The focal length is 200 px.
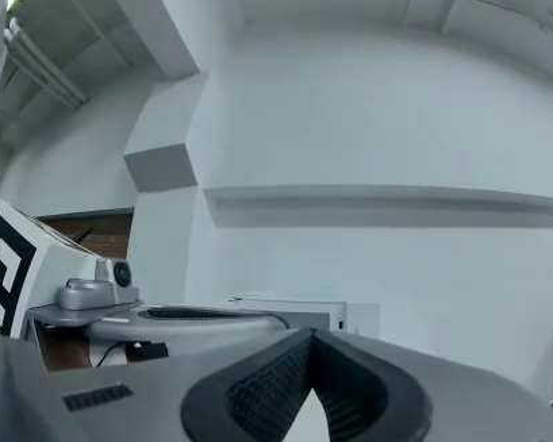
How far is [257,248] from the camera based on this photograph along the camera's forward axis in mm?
1015

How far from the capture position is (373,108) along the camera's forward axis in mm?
917

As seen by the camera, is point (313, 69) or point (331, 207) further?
point (313, 69)

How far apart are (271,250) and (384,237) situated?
21.78 inches

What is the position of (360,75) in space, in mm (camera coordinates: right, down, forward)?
(458, -878, 1009)

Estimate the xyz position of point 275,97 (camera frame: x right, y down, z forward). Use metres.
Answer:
(-0.027, -0.684, 1.066)

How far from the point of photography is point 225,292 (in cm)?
99.1

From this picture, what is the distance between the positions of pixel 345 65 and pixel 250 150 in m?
0.81

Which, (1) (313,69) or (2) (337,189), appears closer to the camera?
(2) (337,189)

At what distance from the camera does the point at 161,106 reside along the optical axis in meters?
1.02

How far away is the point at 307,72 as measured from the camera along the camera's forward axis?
1087 mm

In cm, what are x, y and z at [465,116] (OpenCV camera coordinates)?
(103.9, -62.6, 79.6)

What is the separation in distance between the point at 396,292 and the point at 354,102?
3.255ft

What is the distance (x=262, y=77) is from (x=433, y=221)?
1.28 m

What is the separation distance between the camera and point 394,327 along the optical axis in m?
0.75

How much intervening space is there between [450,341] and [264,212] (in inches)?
44.54

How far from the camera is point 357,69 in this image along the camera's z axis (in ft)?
3.37

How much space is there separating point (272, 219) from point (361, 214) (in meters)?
0.44

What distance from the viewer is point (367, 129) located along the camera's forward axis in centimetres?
88.9

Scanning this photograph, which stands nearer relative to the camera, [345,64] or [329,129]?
[329,129]

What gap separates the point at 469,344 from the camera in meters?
0.61
